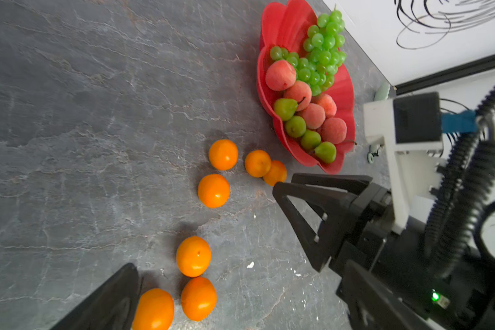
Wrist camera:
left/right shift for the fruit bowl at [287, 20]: 2.9 in right.
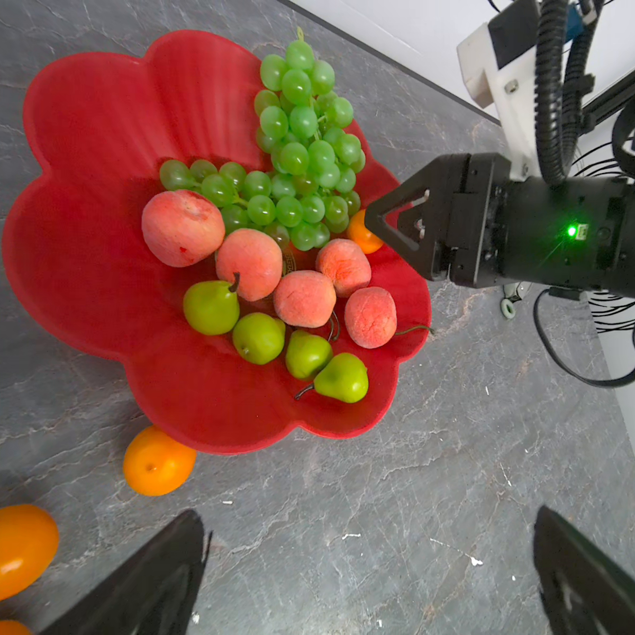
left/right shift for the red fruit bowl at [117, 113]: 5.6 in left.
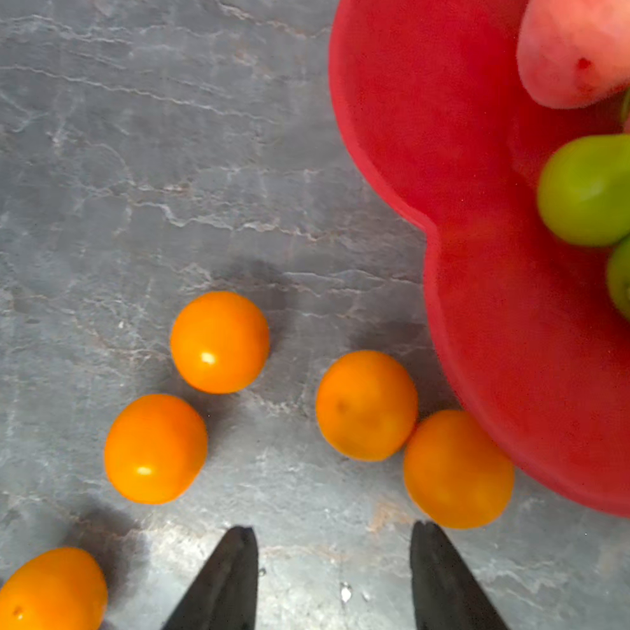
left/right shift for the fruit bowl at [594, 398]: 2.6 in right.
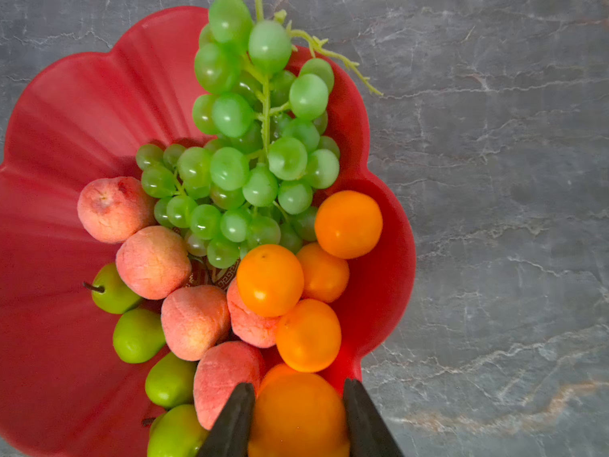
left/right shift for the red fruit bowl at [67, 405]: 5.3 in left.
